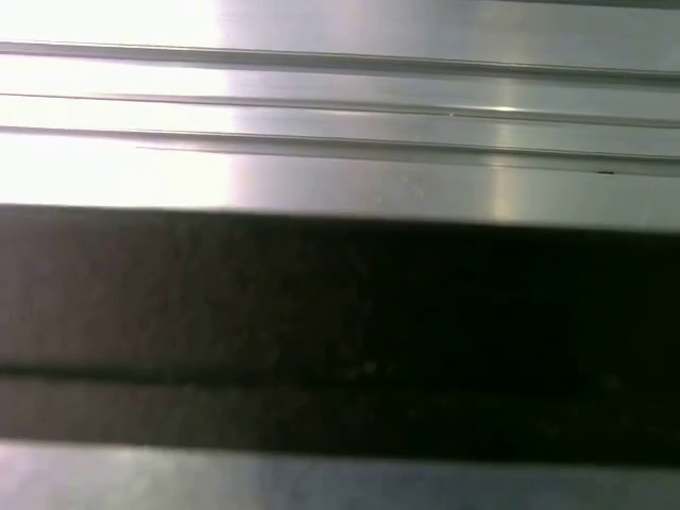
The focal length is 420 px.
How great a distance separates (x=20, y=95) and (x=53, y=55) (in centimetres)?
2.4

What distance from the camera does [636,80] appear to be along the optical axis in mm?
195

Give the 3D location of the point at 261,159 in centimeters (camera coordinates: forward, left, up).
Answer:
(20.1, 3.6, 4.7)

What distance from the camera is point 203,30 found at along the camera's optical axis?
7.71 inches

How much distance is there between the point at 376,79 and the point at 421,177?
0.050 meters

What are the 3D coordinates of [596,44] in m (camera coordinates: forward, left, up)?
(0.194, -0.121, 0.100)

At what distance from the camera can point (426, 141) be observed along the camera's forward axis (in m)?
0.198

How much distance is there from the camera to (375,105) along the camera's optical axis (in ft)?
0.645

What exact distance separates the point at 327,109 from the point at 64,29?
130 mm

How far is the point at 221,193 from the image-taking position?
0.659 feet

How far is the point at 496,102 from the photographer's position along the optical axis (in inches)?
7.69

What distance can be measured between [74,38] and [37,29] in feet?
0.059

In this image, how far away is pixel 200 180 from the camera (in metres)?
0.201

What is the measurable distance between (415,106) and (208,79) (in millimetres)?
98

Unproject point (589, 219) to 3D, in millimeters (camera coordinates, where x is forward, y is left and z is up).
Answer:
(199, -120, 19)

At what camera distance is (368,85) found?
0.196 meters

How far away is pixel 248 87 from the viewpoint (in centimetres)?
19.6

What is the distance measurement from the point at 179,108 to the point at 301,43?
0.065 meters
